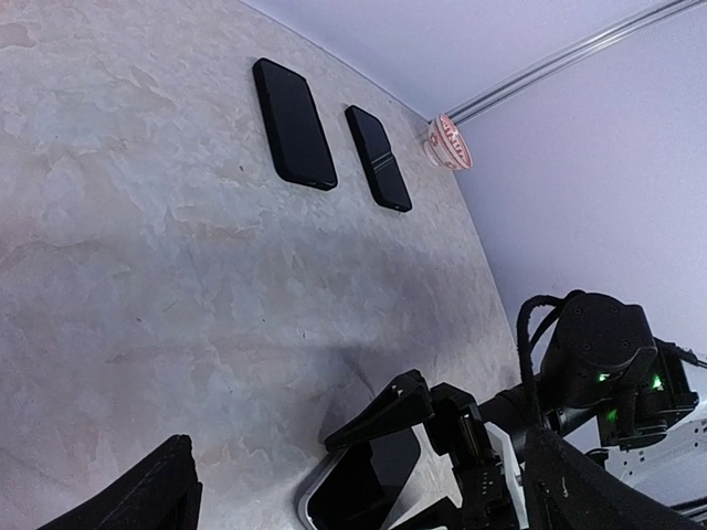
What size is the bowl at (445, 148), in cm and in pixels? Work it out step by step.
Actual span ≈ 9.7 cm
Opposite edges: (432, 120), (456, 169)
Span in pixels = √((456 − 432)² + (169 − 120)²) = 55 px
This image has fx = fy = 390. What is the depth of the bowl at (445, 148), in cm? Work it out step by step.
Distance = focal length × actual span / span in pixels = 390 × 9.7 / 55 = 68.8 cm
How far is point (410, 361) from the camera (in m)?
0.384
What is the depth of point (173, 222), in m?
0.228
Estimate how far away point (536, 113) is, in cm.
75.4
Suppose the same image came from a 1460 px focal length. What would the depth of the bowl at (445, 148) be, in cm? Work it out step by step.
Distance = focal length × actual span / span in pixels = 1460 × 9.7 / 55 = 257.5 cm
